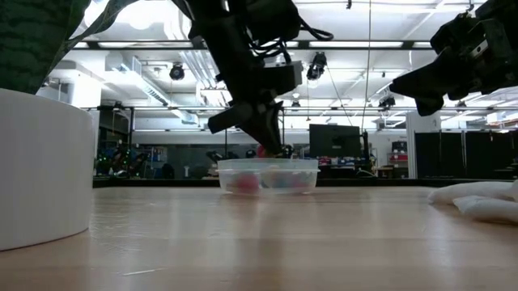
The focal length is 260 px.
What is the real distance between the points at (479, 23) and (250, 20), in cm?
27.6
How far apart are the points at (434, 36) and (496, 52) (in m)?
0.14
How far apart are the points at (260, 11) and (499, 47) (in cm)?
28.4
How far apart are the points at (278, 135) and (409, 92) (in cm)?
20.9
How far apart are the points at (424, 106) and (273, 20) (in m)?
0.31
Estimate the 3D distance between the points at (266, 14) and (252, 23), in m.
0.02
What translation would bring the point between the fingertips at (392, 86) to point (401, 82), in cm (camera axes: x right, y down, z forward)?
0.7, -0.3, -1.4
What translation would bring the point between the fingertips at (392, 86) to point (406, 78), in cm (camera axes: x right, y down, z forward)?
1.3, -0.7, -1.5
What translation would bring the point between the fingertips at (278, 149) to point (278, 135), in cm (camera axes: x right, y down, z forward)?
-0.1, -2.3, -0.7
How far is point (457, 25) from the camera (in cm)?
37.5
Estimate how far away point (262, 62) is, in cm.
38.7
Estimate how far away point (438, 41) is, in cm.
41.2
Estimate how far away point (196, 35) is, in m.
0.36
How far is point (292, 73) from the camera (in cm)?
34.1
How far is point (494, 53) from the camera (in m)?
0.29
